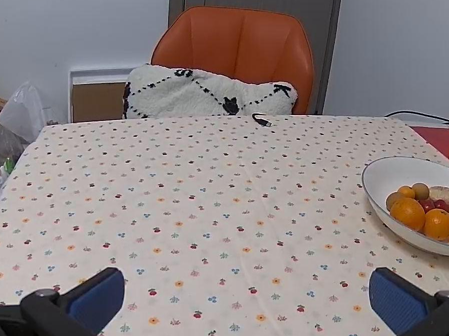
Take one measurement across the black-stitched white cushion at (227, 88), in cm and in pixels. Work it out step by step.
Real size ≈ 46.2 cm
Edges: (124, 91), (293, 87)
Apparent size = √((293 − 124)² + (91 − 87)²) = 169 px
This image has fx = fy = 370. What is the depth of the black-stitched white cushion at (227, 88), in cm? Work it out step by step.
Distance from the camera = focal length × real size / apparent size = 370 × 46.2 / 169 = 101.1 cm
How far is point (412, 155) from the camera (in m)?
0.61
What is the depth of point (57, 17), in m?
1.46
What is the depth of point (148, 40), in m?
1.66
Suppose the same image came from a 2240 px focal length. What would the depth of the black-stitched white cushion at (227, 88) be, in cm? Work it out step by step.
Distance from the camera = focal length × real size / apparent size = 2240 × 46.2 / 169 = 612.4 cm
